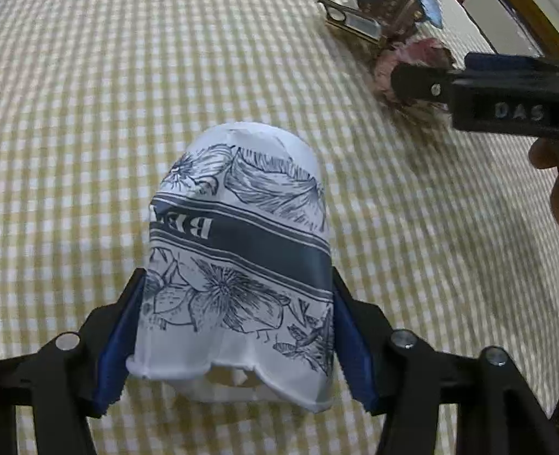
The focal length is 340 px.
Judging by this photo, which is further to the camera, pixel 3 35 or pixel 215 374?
pixel 3 35

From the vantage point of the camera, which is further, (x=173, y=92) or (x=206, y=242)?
(x=173, y=92)

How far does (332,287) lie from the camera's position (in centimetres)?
10.6

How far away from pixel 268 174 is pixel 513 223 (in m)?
0.24

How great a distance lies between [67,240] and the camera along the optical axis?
0.14 m

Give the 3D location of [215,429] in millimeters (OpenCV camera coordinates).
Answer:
(-26, 94, 133)

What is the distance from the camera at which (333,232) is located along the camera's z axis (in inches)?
7.12

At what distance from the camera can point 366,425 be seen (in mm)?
153

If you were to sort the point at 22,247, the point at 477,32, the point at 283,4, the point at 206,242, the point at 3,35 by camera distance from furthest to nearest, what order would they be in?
the point at 477,32 > the point at 283,4 > the point at 3,35 > the point at 22,247 > the point at 206,242

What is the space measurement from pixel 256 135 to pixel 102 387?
81 millimetres

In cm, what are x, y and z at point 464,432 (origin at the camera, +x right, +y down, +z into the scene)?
(4.7, 5.1, 6.3)

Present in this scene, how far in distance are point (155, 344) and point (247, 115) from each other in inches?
5.84

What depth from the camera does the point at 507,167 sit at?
250 mm

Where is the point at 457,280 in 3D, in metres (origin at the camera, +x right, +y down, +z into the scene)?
(0.116, 0.037, 0.196)

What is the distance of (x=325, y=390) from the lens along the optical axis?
0.09m

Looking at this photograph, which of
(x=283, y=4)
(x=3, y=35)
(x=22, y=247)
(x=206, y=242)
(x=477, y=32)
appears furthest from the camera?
(x=477, y=32)

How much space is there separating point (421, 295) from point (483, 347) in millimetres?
68

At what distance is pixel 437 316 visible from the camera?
7.24 inches

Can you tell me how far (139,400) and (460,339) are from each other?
18.4cm

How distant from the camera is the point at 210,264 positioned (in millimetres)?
89

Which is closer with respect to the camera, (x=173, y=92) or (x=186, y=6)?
(x=173, y=92)

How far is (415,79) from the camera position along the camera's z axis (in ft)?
0.53

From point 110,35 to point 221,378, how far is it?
0.22 m
